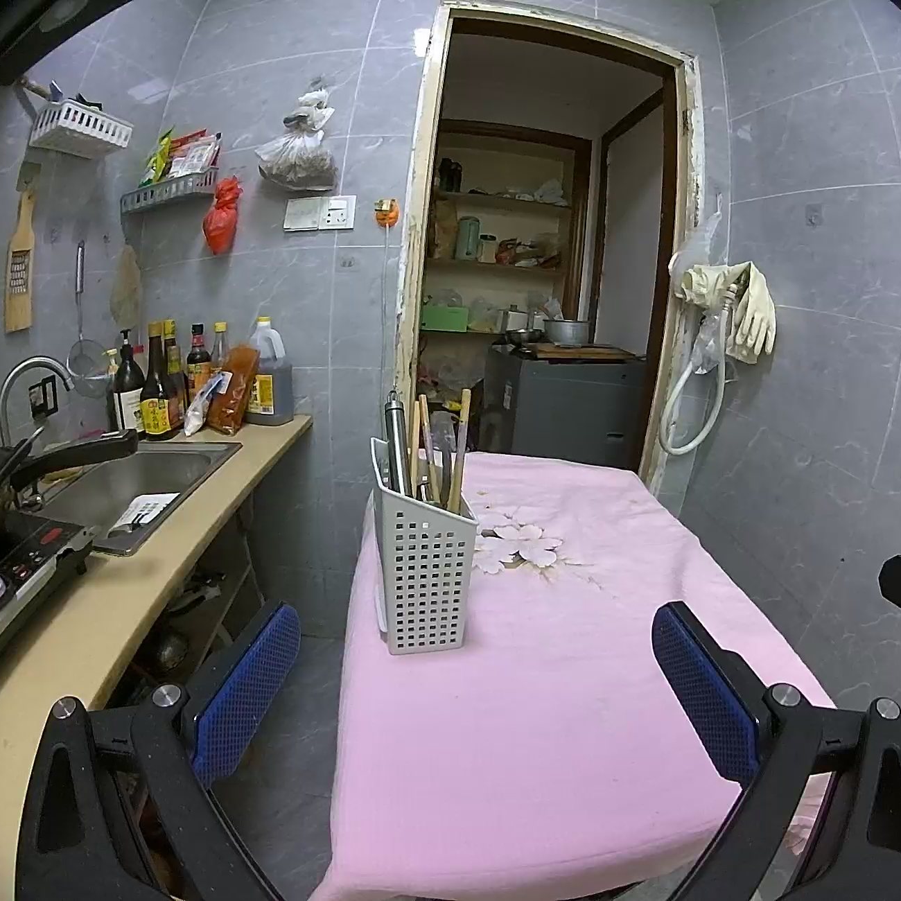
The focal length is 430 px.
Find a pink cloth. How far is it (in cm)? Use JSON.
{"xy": [535, 762], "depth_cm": 26.6}
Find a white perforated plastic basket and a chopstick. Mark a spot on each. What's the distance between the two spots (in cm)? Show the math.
White perforated plastic basket: at (427, 545), depth ≈ 32.1 cm
Chopstick: at (461, 448), depth ≈ 36.8 cm
Gap in the image plane ≈ 8.1 cm
Depth gap = 36.8 - 32.1 = 4.7 cm
Distance = √(gap in the image plane² + depth gap²) = √(8.1² + 4.7²) = 9.4 cm
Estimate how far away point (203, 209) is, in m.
0.74
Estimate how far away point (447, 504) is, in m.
0.40
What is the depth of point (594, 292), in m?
1.97
